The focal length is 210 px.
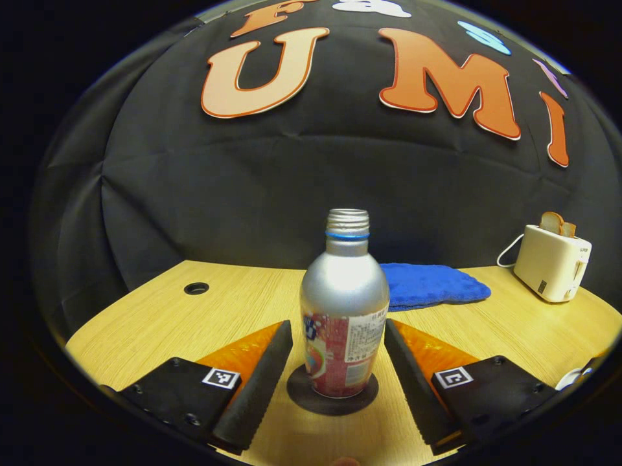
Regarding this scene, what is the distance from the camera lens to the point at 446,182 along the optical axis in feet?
1.087

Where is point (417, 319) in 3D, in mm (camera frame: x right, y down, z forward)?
(146, 138, 238)

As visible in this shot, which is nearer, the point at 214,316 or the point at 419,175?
the point at 214,316

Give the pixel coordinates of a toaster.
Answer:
[553, 262]

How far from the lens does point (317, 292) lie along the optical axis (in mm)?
106

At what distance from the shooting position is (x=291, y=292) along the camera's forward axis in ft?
1.164

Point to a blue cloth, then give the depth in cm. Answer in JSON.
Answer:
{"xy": [434, 284], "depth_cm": 29.1}

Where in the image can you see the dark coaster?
[332, 404]

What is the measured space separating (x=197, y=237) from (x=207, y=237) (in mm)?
29

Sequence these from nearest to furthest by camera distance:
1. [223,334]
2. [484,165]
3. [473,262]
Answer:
[223,334] < [484,165] < [473,262]

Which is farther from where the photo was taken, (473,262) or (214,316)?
(473,262)

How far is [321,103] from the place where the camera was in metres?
0.302

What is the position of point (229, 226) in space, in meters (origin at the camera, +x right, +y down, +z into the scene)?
(-0.173, -0.017, 0.416)

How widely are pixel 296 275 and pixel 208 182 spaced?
0.287 meters

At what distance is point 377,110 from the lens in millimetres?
295

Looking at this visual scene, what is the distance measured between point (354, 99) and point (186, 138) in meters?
0.354

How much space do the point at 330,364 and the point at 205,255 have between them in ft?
1.436

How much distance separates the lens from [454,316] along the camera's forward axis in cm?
23.1

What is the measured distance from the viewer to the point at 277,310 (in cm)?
29.7

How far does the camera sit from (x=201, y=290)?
0.346 meters

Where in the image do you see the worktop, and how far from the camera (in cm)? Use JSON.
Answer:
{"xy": [192, 323], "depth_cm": 24.6}
